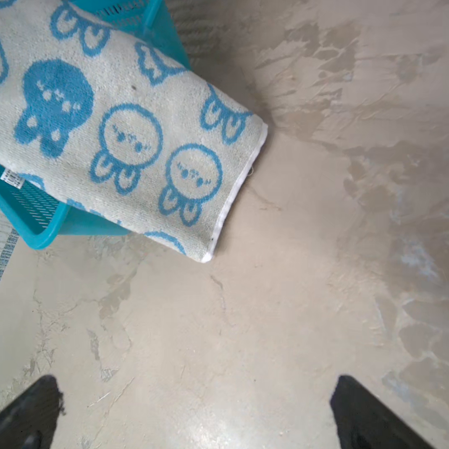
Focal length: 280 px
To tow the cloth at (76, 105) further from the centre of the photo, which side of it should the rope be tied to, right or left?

left

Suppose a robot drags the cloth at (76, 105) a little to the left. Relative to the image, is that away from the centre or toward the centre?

away from the centre

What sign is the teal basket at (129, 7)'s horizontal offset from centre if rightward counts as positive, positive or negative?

negative

